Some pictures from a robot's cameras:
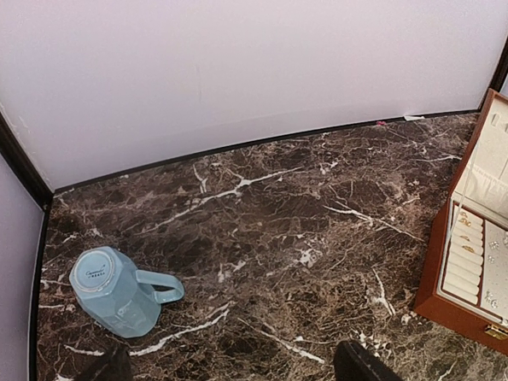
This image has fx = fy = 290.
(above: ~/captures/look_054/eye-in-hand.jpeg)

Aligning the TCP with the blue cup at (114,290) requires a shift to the left.
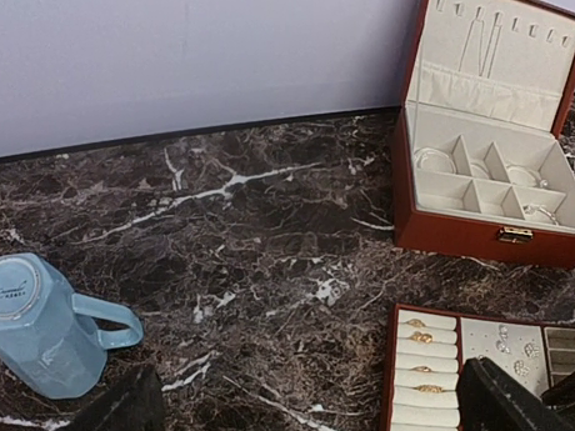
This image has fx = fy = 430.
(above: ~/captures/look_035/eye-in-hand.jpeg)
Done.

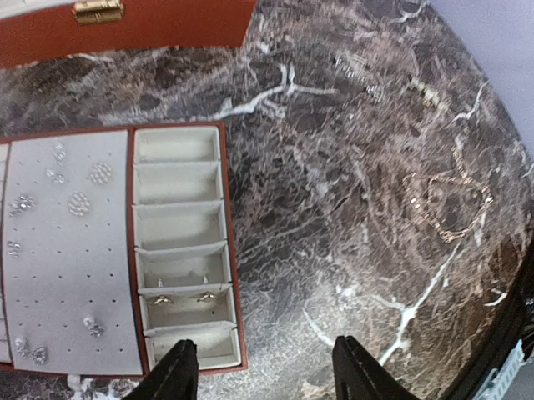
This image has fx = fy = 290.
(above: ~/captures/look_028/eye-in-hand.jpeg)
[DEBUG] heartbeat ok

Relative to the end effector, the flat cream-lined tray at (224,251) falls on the left.
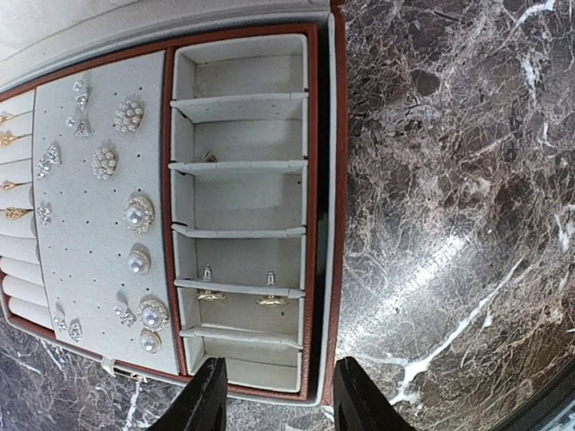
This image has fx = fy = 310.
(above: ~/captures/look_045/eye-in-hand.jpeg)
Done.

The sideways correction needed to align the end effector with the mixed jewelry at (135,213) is 6.1 cm left.
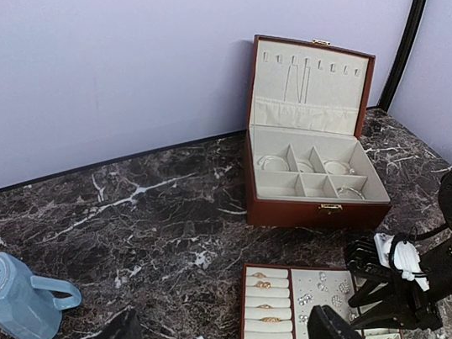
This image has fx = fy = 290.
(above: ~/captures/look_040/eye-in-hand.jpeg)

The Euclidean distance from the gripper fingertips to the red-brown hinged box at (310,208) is 33.7 cm.
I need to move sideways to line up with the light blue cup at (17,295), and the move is 20.0 cm left.
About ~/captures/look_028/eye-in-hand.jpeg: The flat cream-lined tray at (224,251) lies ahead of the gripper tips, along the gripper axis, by 7.7 cm.
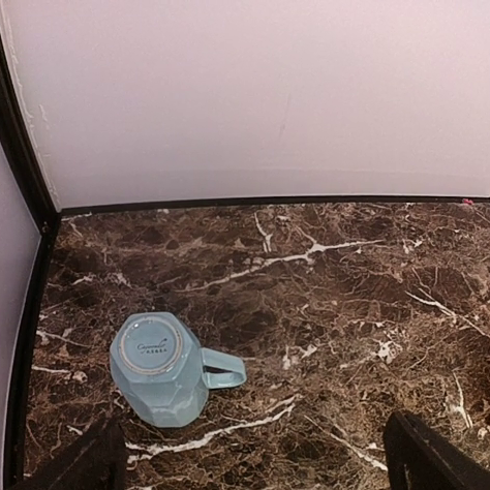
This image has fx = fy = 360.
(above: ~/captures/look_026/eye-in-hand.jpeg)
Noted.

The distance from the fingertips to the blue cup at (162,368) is 15.9 cm.
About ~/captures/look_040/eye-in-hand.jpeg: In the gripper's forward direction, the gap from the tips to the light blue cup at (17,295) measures 8.3 cm.
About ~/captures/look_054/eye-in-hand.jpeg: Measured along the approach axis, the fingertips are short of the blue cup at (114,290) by 14.2 cm.
